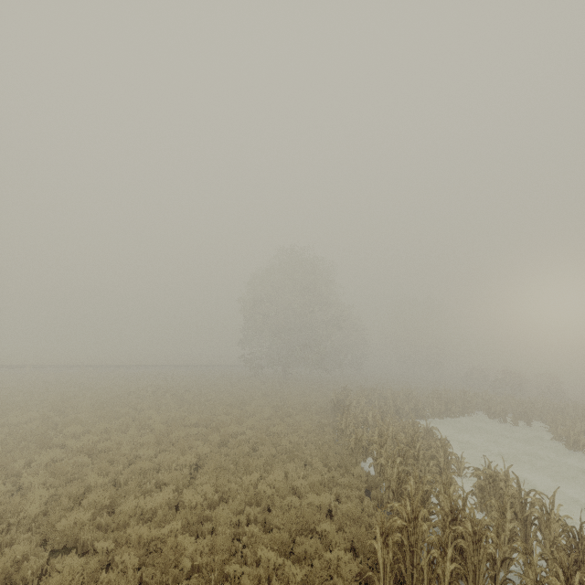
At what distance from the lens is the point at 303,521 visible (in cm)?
742

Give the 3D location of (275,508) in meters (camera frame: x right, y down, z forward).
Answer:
(-0.48, 6.13, 8.29)

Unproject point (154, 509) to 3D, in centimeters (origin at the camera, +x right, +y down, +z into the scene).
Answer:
(-365, 576, 776)

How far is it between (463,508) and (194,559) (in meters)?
6.06

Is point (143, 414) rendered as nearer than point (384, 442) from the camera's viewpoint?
No

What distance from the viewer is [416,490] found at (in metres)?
8.16

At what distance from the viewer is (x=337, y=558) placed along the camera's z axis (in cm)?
658

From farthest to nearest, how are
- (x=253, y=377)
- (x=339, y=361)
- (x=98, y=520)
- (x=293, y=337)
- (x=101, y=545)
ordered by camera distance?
(x=339, y=361) → (x=293, y=337) → (x=253, y=377) → (x=98, y=520) → (x=101, y=545)

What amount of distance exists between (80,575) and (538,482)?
1779 centimetres

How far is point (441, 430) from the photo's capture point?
70.6 feet

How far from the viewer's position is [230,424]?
54.1ft

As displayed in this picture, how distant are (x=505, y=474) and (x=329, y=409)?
1431 cm

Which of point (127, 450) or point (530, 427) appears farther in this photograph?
point (530, 427)

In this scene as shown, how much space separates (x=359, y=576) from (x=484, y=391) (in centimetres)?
2814

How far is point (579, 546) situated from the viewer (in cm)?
637

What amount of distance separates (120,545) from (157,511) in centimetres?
140

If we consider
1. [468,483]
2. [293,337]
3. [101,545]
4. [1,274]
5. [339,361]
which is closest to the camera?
[101,545]
